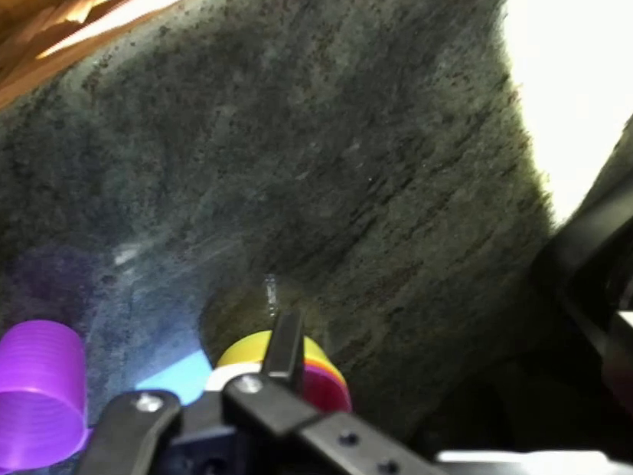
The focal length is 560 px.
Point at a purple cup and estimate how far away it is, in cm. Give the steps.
Position in the image: (18, 422)
Edge pixels: (15, 325), (18, 468)
Size in pixels = sqrt((18 - 15)**2 + (468 - 325)**2) = 143 px
Physical size ~ 9.9 cm
Depth = focal length * physical size / size in pixels = 560 * 9.9 / 143 = 38.8 cm
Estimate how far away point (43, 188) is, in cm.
36.5
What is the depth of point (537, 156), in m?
0.45
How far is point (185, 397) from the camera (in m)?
0.50
